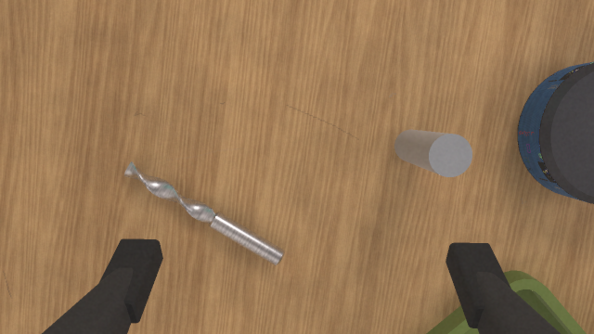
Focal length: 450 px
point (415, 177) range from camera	29.5 centimeters
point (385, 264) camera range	30.1 centimeters
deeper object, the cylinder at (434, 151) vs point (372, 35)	point (372, 35)
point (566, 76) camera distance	26.0 centimeters
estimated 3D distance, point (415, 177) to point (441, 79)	6.5 centimeters
